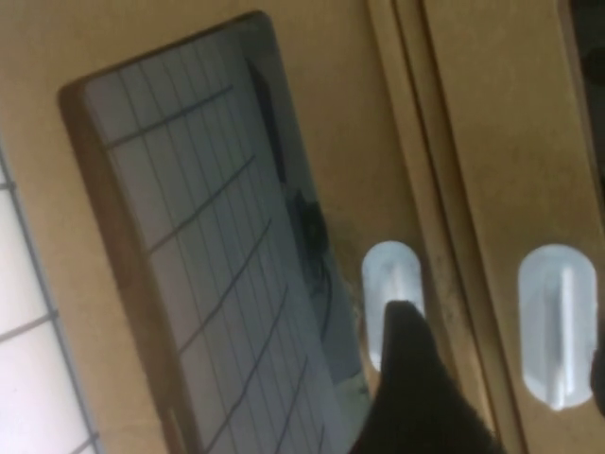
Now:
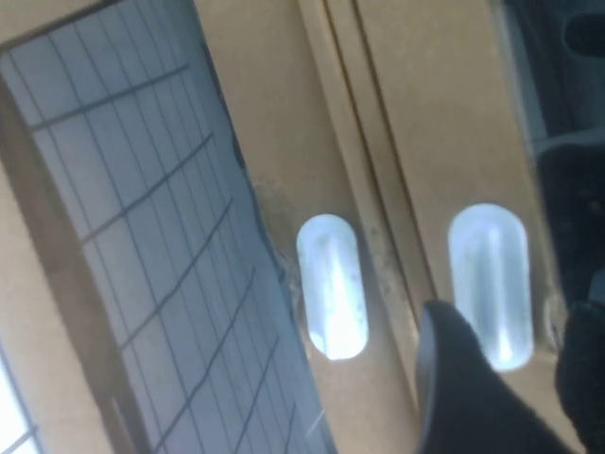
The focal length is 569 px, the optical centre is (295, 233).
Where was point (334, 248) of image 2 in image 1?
[398, 273]
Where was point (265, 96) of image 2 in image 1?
[339, 131]
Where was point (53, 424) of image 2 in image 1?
[114, 432]
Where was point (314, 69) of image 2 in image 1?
[388, 107]
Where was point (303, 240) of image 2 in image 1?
[369, 265]
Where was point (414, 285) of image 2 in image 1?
[476, 312]
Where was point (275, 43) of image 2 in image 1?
[352, 83]
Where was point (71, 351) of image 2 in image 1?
[137, 362]
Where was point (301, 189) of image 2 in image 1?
[368, 217]
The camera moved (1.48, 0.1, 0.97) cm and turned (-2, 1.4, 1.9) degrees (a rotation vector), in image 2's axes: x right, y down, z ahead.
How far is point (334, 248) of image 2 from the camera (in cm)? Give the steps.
Same point in image 1: (398, 273)
Lens distortion: small
Corrected for the turn = (398, 273) rotated by (2, -1.4, -1.9) degrees = (384, 250)
Disparity in x = 384 - 334 = 50 px
Pixels from centre = 384 - 295 = 89 px
Depth = (focal length * move right - pixels from centre * move ahead) / disparity = (569 * 1.48 - 89 * 0.97) / 50 = (842.12 - 86.33) / 50 = 755.79 / 50 = 15.1 cm
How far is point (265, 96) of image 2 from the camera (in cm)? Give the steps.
Same point in image 1: (339, 131)
Lens distortion: small
Corrected for the turn = (339, 131) rotated by (2, -1.4, -1.9) degrees = (322, 109)
Disparity in x = 322 - 265 = 57 px
Pixels from centre = 322 - 295 = 27 px
Depth = (focal length * move right - pixels from centre * move ahead) / disparity = (569 * 1.48 - 27 * 0.97) / 57 = (842.12 - 26.19) / 57 = 815.93 / 57 = 14.3 cm
